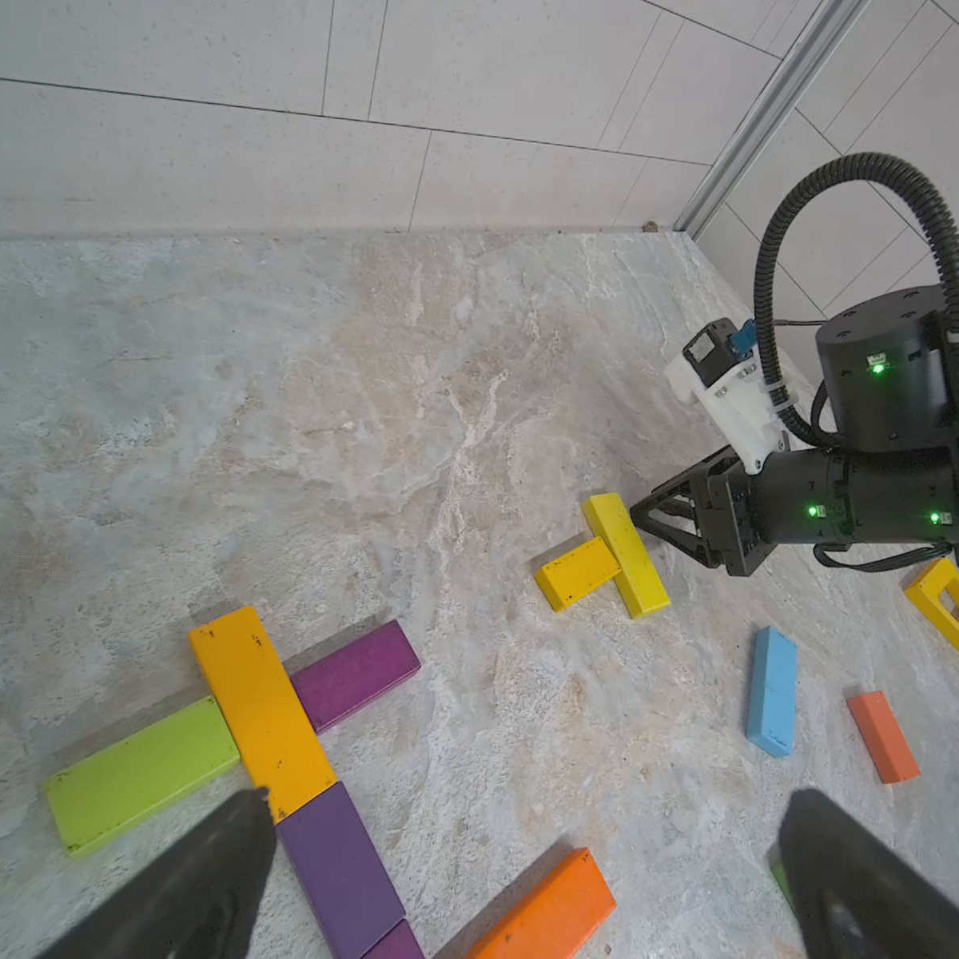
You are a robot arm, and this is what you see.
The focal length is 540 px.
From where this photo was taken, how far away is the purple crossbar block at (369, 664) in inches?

10.6 in

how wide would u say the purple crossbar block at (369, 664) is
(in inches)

1.1 in

